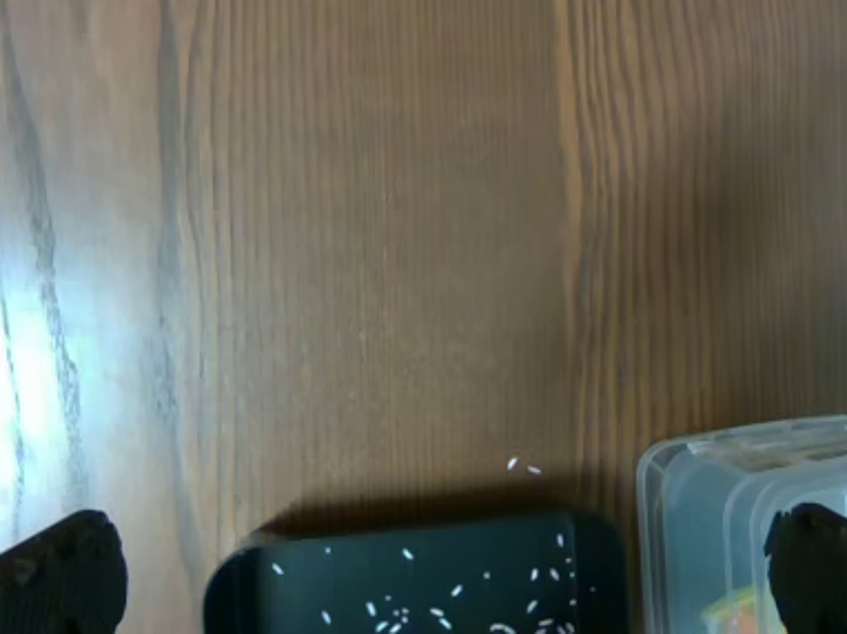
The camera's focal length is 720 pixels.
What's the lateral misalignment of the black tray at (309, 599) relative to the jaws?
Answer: left 6.2 cm
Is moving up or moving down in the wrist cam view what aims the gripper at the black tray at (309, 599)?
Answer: down
